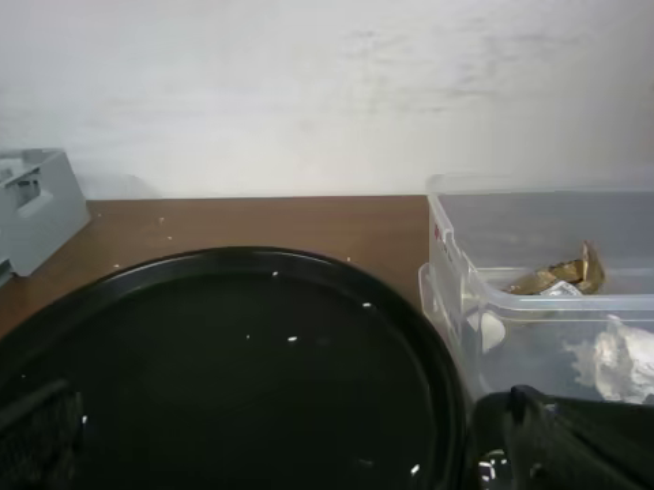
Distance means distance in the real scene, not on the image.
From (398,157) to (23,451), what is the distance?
578 millimetres

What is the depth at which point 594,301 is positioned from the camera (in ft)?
0.779

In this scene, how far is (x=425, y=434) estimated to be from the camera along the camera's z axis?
28.4 cm

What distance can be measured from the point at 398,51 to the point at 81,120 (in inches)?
17.69

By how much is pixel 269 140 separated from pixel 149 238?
0.209m

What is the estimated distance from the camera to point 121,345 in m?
0.366

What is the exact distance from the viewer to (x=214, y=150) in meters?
0.618

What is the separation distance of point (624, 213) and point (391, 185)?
28.2cm

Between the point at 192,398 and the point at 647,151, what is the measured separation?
61.5 centimetres

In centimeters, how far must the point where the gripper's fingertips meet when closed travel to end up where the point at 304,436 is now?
21.0

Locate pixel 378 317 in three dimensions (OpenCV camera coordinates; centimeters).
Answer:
(4.3, 6.2, 38.4)

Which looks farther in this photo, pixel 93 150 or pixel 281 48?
pixel 93 150

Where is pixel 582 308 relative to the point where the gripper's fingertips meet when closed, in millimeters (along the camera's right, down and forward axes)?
(138, -2, 141)

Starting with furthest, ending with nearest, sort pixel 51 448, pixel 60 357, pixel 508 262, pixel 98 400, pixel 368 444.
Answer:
pixel 508 262
pixel 60 357
pixel 98 400
pixel 368 444
pixel 51 448

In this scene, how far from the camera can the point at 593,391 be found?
0.279 m

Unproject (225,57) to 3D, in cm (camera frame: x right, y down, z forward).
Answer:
(-13.1, -24.2, 55.8)

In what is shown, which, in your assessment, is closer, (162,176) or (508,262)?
(508,262)

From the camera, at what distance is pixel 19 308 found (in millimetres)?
420

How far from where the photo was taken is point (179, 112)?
0.594 meters

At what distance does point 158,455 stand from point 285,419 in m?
0.085

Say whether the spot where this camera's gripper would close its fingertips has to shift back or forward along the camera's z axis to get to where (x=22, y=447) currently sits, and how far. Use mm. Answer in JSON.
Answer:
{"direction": "back", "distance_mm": 23}

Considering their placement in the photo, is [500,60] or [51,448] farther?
[500,60]

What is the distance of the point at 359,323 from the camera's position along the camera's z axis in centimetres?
37.9

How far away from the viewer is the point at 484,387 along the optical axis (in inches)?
11.39

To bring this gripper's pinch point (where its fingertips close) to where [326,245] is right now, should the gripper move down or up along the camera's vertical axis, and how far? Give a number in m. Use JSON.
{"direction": "up", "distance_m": 0.034}

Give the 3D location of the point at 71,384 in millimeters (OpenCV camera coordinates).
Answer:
(-200, 109, 328)

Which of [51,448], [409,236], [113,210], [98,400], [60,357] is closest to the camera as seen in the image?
[51,448]
